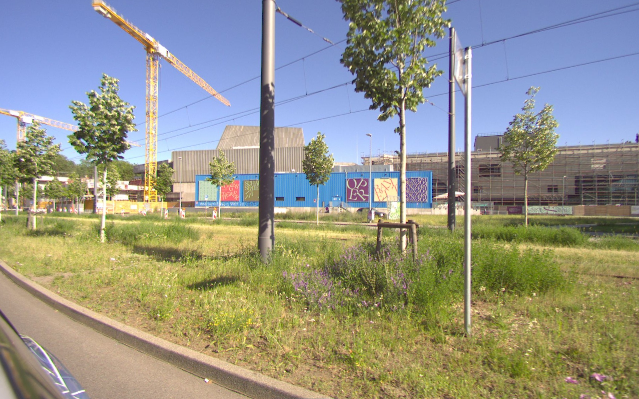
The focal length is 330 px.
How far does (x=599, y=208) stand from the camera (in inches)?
3030

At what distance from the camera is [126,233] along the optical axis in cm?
1306

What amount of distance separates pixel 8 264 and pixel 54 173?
1341 centimetres

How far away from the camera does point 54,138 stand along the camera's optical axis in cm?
1917

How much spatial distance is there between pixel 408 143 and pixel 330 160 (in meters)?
15.9

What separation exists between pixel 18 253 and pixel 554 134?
63.6 ft

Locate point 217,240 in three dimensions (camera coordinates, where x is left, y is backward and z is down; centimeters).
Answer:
(383, -1306, 161)

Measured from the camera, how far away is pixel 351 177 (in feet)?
210

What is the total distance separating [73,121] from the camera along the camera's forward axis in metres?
11.5

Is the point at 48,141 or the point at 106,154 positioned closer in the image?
the point at 106,154

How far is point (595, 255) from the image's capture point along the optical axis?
8.39 m

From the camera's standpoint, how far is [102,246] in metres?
10.5

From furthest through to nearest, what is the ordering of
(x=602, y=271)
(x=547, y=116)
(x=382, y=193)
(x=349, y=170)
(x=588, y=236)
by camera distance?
(x=349, y=170)
(x=382, y=193)
(x=547, y=116)
(x=588, y=236)
(x=602, y=271)

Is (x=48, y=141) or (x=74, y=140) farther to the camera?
(x=48, y=141)

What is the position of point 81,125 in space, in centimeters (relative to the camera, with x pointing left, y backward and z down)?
(798, -1135, -241)

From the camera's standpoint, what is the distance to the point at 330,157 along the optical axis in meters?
21.8

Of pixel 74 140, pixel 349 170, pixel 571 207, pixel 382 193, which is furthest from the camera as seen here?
pixel 571 207

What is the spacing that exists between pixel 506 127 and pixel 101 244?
53.1 ft

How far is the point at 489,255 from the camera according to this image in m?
4.88

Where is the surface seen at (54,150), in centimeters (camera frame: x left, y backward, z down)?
(1478, -1889, -266)

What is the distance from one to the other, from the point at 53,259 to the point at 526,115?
17.3 meters

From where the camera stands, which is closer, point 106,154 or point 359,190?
point 106,154

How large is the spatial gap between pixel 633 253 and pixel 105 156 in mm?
16769
